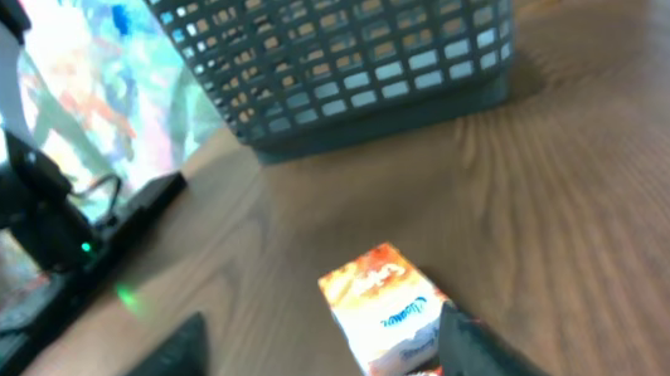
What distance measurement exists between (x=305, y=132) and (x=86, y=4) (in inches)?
28.51

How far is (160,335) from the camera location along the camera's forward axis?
313 mm

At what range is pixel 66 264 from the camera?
41.5cm

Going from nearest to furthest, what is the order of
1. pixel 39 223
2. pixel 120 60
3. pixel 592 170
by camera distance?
pixel 592 170
pixel 39 223
pixel 120 60

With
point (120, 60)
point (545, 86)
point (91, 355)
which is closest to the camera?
point (91, 355)

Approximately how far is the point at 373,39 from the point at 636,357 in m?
0.332

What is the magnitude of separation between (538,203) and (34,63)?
3.796 feet

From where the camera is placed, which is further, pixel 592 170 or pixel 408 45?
pixel 408 45

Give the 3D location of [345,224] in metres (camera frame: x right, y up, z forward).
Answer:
(0.009, -0.032, 0.353)

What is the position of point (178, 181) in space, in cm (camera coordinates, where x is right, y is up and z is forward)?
(-23.4, 0.9, 59.6)

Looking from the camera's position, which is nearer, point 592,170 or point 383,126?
point 592,170

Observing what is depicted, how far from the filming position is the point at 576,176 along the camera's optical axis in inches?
11.65

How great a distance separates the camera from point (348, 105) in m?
0.460

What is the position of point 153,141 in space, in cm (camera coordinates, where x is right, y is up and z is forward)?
(-47.1, 12.0, 103.2)

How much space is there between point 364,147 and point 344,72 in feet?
0.298

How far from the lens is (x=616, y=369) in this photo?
0.583 ft

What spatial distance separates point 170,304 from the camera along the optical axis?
34.5cm

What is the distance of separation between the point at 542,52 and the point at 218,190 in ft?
1.486

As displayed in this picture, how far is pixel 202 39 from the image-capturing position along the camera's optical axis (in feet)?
1.466

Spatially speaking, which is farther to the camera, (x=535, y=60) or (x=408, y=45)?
(x=535, y=60)

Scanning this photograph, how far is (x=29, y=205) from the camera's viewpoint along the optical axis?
376mm

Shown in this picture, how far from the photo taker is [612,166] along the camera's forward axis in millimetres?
292
